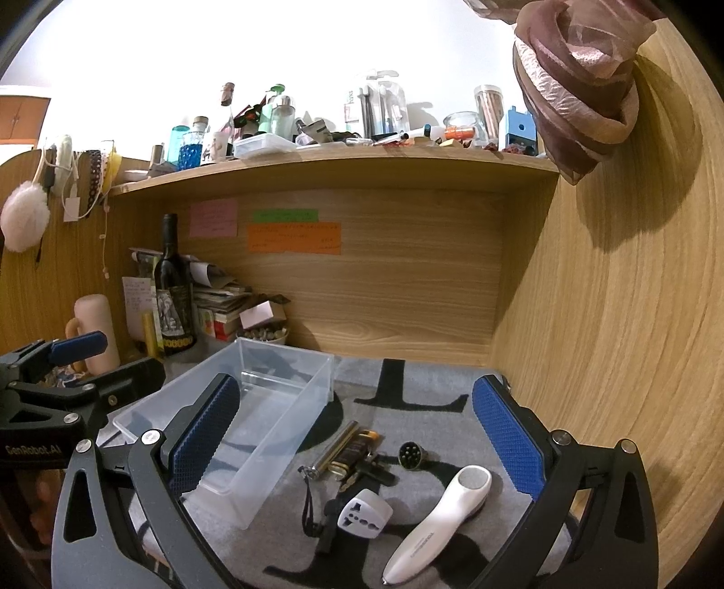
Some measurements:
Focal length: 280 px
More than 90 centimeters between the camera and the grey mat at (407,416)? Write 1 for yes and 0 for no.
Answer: 0
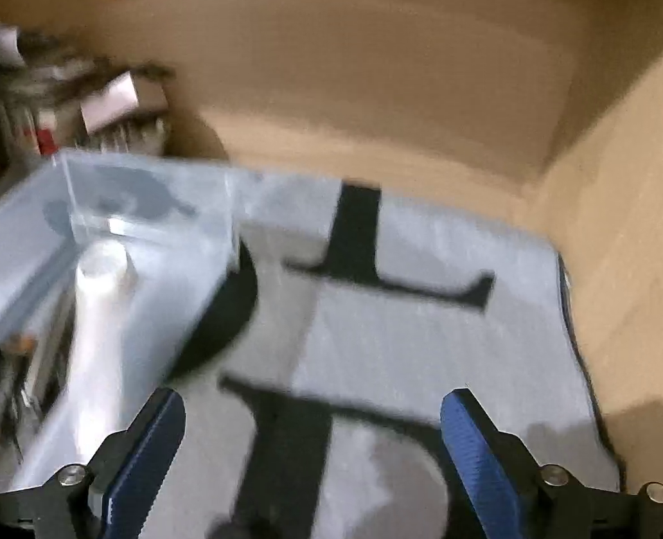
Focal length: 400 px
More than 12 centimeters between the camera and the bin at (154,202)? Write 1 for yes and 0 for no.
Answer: 1
